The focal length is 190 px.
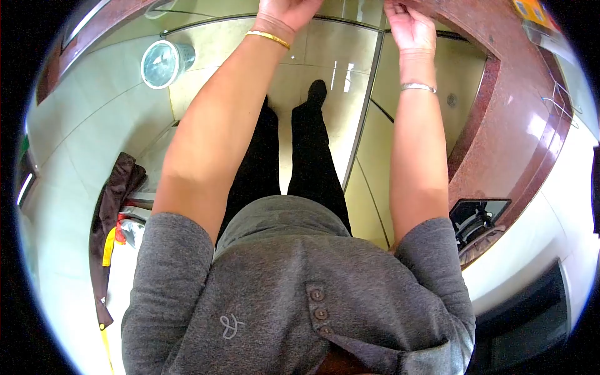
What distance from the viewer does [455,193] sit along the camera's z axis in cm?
37.8

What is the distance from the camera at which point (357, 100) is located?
100.0cm

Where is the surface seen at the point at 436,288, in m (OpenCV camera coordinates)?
(0.134, 0.106, 0.155)

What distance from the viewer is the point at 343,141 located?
1.192m

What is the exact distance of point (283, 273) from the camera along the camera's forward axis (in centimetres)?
16.7

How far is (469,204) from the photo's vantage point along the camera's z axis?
0.504 m

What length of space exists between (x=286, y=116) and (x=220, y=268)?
0.884 m

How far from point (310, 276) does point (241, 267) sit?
71mm

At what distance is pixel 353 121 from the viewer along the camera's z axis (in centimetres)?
109.3

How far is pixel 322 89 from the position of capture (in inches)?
35.65

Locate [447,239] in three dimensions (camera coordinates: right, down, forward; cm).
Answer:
(16.0, 5.8, 18.1)

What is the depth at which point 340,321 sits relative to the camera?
151mm

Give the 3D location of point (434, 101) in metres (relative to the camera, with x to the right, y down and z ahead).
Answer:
(0.181, -0.130, 0.220)

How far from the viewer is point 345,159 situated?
124.2 centimetres
